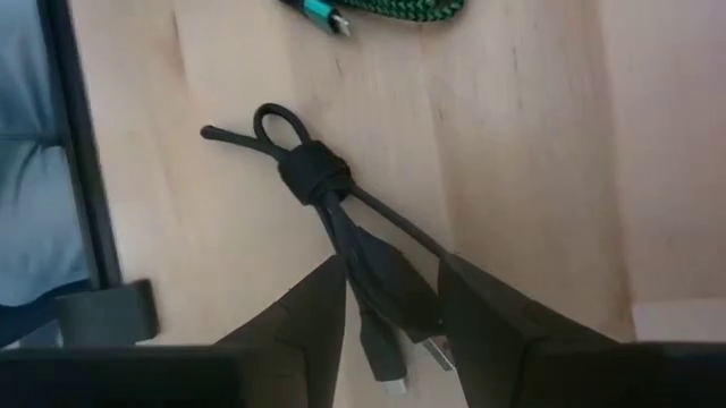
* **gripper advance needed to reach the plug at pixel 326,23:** 1.4 in.
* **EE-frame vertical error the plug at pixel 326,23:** Up: 2.7 in.
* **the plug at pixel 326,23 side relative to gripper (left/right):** Left.
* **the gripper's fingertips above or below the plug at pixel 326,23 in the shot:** Below.
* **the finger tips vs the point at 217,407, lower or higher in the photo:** Higher.
